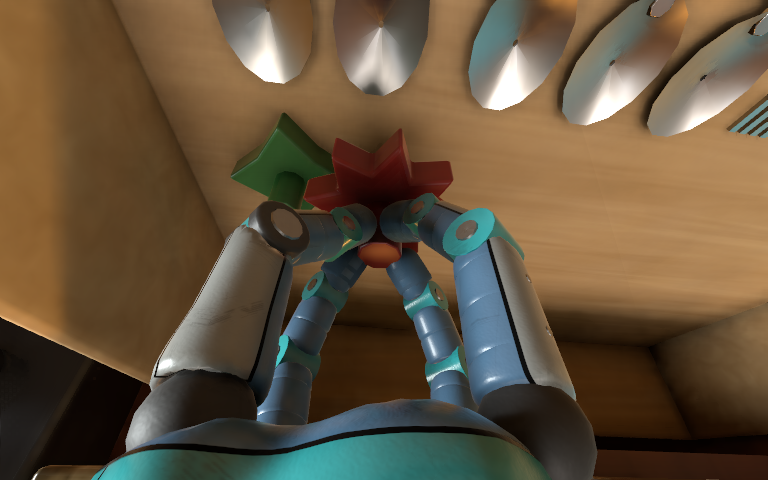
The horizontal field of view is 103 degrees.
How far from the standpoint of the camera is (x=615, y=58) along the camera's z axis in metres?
0.13

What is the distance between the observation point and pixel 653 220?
0.22 m

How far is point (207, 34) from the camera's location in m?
0.13

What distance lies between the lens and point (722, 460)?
23.5cm

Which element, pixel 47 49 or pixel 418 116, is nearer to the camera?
pixel 47 49

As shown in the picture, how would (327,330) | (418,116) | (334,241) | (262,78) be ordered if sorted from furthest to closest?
(418,116)
(262,78)
(327,330)
(334,241)

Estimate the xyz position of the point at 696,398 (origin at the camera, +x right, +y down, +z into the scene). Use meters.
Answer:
(0.381, 0.193, 0.375)

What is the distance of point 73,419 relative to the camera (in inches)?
7.05

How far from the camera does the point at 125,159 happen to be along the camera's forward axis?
13.8 cm

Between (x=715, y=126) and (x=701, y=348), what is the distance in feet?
1.17

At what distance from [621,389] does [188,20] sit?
1.816 feet

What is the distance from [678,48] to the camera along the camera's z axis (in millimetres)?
132

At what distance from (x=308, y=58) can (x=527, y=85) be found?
0.329ft

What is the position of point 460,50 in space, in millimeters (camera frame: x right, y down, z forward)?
(34, -83, 135)

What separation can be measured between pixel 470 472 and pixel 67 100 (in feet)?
0.53

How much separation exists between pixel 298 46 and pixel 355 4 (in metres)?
0.03

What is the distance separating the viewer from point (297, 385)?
96 mm

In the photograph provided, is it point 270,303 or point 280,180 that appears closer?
point 270,303

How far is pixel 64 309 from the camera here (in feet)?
0.38

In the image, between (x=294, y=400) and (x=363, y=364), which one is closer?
(x=294, y=400)

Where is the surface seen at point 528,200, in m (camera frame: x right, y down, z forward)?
(0.098, -0.027, 0.208)

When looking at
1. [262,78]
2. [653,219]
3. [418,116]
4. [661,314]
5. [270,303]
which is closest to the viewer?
[270,303]

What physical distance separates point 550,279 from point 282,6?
11.51 inches
